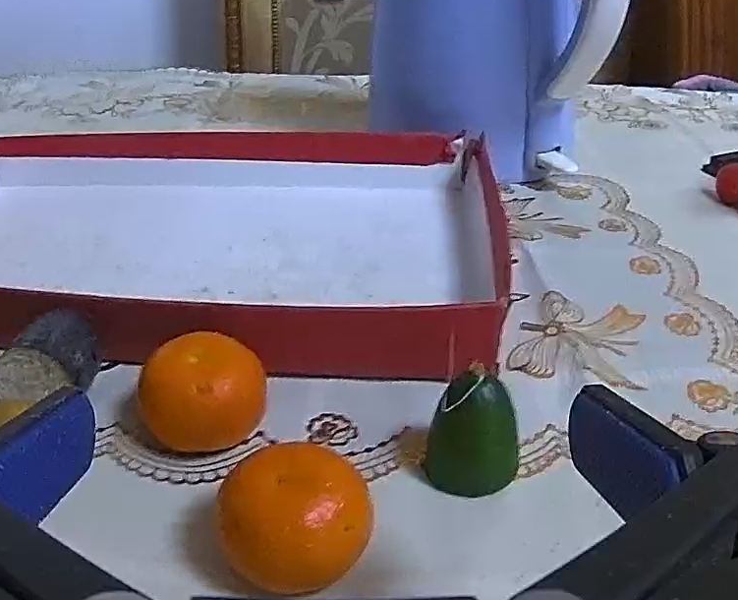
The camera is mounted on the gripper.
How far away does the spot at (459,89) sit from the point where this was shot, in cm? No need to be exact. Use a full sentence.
The camera sees the spot at (459,89) at a depth of 44 cm.
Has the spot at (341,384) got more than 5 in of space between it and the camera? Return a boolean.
True
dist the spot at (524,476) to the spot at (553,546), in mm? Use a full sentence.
distance from the spot at (524,476) to the spot at (553,546) is roughly 33 mm
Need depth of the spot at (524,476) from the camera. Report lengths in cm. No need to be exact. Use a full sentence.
The spot at (524,476) appears at a camera distance of 24 cm.
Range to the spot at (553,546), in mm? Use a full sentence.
The spot at (553,546) sits 215 mm from the camera.
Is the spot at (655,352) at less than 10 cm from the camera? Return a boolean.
False
